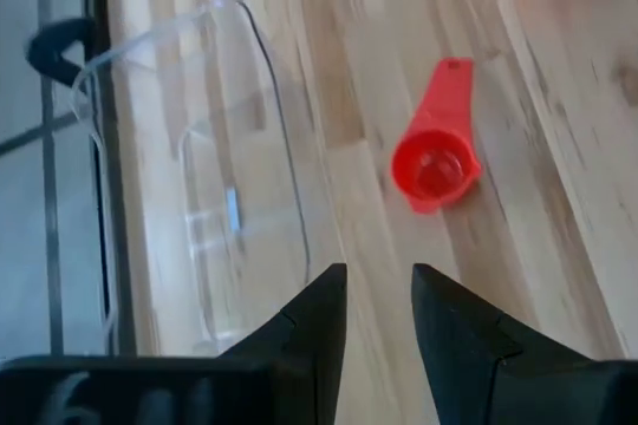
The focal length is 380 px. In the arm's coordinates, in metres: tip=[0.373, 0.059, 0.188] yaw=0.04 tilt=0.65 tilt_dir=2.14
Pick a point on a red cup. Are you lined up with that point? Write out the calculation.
Red cup: at (436, 169)
Spot straight below the gripper: (457, 289)
Gap right in the image: about -0.009 m
Gap up in the image: about 0.093 m
Image right, in the arm's axes = (cos(yaw), sin(yaw)) = (cos(0.04), sin(0.04)) = (0.999, 0.040)
Image up, in the arm's axes = (-sin(yaw), cos(yaw)) = (-0.040, 0.999)
Move = gap right * image right + gap up * image up = -0.009 * (0.999, 0.040) + 0.093 * (-0.040, 0.999) = (-0.013, 0.093) m
Goal = tip + move = (0.373, 0.059) + (-0.013, 0.093) = (0.360, 0.152) m
Length of the move = sqrt((-0.013)^2 + 0.093^2) = 0.094 m
Lined up (within 0.02 m)? 0.094 >= 0.02, so no
